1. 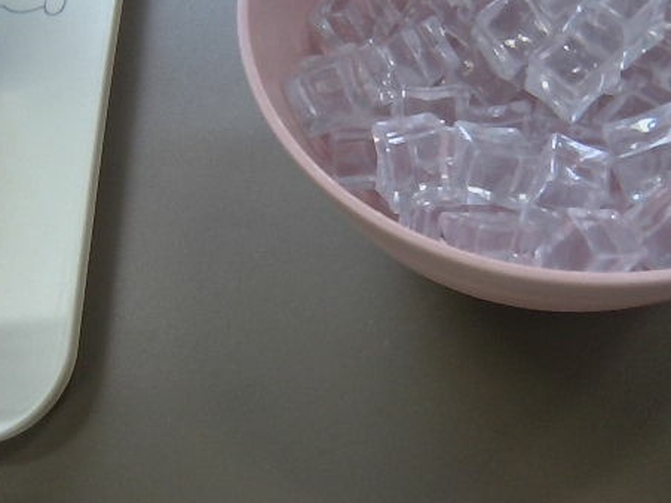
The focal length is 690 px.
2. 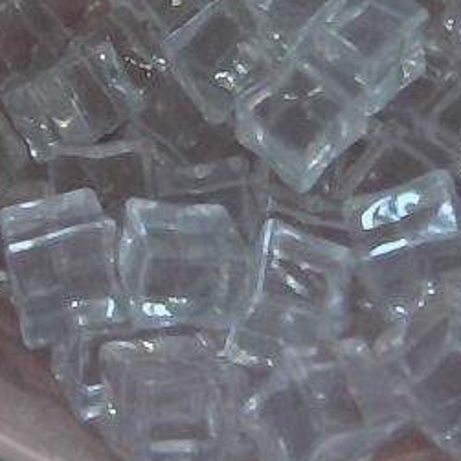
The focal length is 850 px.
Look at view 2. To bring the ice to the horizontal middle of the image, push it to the right.
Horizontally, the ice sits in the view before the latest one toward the right.
